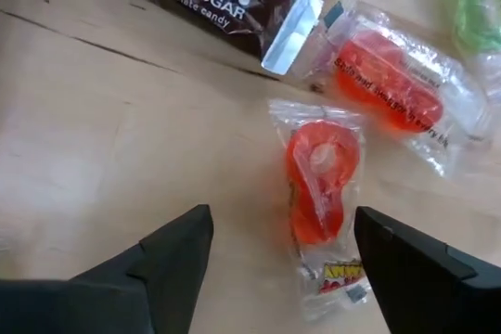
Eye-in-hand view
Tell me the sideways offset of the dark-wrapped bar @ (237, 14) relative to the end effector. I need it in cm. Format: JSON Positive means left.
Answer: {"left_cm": 1.7}
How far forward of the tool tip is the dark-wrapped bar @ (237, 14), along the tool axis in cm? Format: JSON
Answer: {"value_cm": 1.0}
